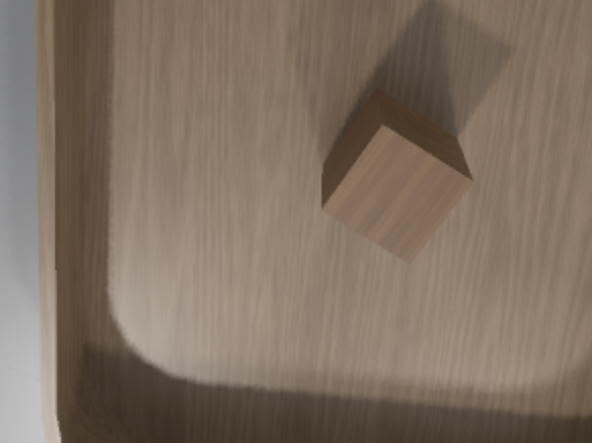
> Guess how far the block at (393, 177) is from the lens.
26.5 centimeters.
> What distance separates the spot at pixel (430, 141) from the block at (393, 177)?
1.8 centimeters.
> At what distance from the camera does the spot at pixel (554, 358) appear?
32.6 centimeters.
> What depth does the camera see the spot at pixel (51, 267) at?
28.0 centimeters.
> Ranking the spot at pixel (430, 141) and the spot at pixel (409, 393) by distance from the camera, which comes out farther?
The spot at pixel (409, 393).
